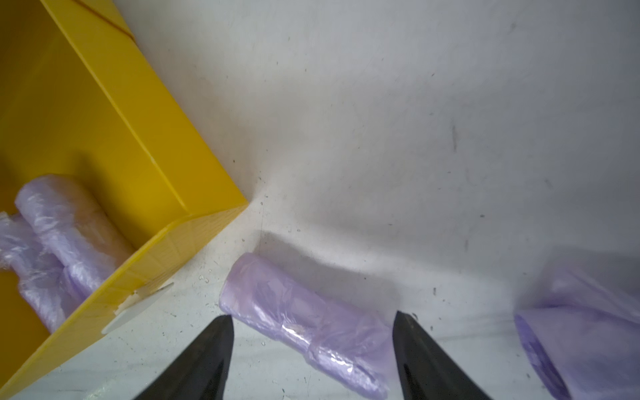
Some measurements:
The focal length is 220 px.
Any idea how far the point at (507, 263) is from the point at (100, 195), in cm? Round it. 29 cm
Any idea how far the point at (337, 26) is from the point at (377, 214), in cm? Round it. 11 cm
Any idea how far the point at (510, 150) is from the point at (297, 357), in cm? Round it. 18 cm
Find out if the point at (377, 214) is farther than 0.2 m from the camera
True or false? False
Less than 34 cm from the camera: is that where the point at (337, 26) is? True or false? True
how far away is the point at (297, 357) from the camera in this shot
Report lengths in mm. 156 mm
